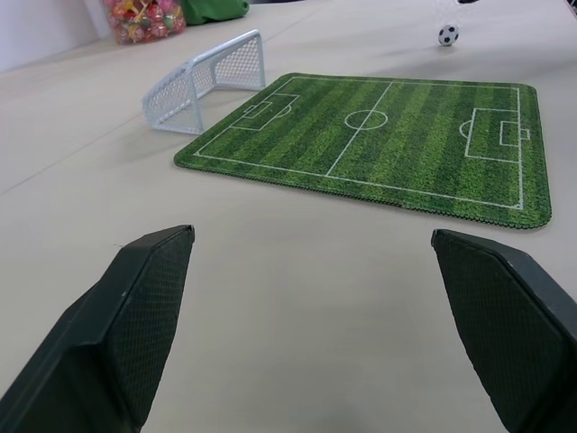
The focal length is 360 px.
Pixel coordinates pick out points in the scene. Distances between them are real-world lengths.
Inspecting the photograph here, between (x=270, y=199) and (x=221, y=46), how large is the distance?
0.525ft

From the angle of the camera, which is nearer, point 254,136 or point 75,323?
point 75,323

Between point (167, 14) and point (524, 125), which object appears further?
point (167, 14)

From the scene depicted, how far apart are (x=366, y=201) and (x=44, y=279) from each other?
174mm

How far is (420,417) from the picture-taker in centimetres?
10.8

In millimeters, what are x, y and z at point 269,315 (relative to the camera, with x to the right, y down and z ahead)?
(-7, 40, 145)

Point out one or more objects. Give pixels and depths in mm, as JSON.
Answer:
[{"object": "ball", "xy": [448, 34], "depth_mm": 410}]

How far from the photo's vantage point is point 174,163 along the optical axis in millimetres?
262

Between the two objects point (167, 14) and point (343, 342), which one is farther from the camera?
point (167, 14)

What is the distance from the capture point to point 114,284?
0.219 ft

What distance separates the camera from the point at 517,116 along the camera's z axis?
25.5 cm

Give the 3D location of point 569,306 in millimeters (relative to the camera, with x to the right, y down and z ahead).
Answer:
(49, 16, 61)

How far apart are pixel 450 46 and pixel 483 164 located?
10.70 inches

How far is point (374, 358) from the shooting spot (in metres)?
0.12

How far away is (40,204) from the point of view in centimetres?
23.9

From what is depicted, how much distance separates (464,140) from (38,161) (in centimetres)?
33.3

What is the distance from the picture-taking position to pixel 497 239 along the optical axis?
165 millimetres

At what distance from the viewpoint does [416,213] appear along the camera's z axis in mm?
185
